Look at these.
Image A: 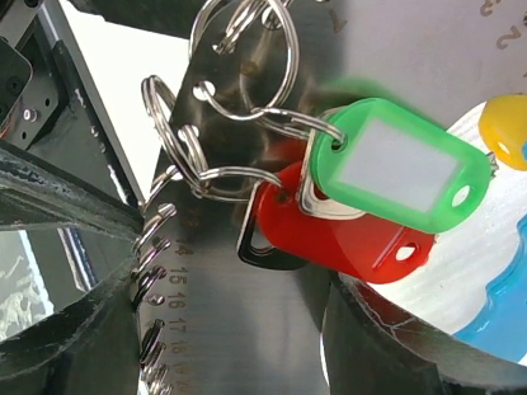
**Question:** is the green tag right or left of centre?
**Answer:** right

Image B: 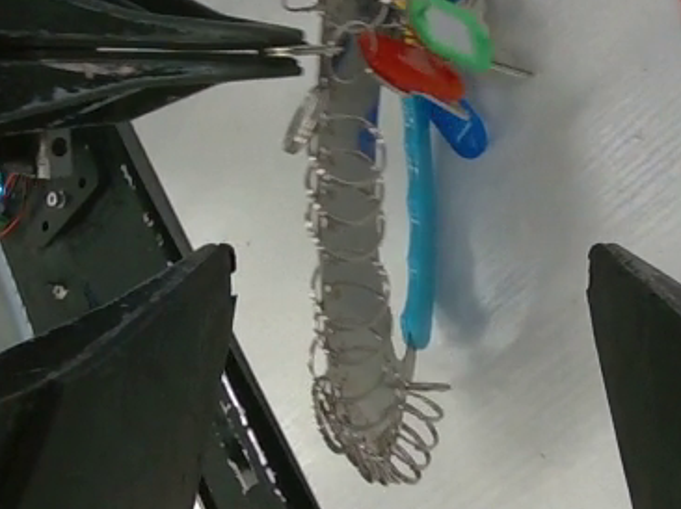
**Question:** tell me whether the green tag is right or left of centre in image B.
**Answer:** right

